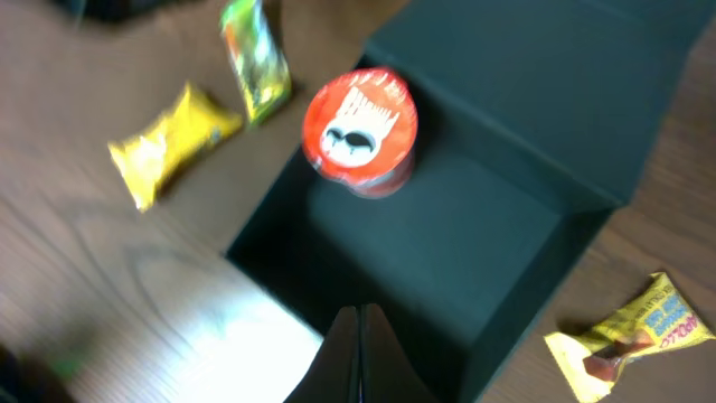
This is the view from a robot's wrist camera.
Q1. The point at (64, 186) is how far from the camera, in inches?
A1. About 14.9in from the camera.

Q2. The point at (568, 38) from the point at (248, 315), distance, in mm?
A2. Roughly 358mm in a straight line.

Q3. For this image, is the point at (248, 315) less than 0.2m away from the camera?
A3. nope

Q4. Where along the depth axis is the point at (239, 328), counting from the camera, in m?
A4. Maybe 0.334m.

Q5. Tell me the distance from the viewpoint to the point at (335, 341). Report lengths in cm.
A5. Close to 7.4cm.

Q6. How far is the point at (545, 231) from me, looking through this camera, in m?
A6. Roughly 0.298m from the viewpoint.

